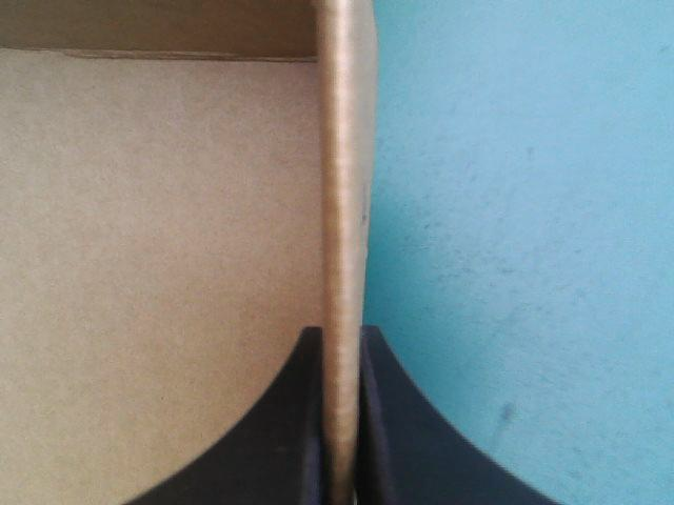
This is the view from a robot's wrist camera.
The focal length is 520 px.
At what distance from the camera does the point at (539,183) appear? approximately 29.6 cm
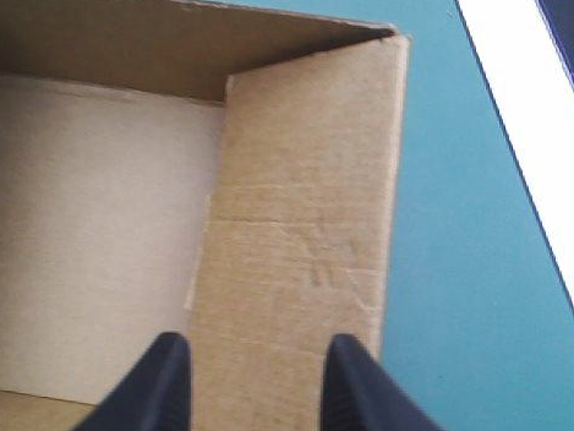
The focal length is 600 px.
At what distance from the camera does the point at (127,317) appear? approximately 31.7 cm
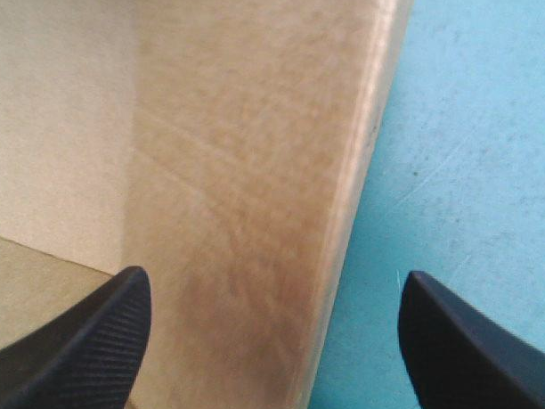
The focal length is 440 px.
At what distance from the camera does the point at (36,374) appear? approximately 7.1 cm
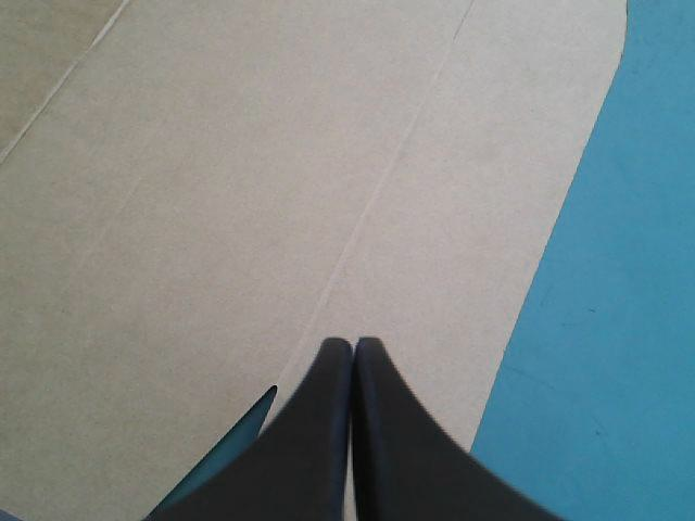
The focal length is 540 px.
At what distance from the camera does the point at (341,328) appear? approximately 28.5 cm
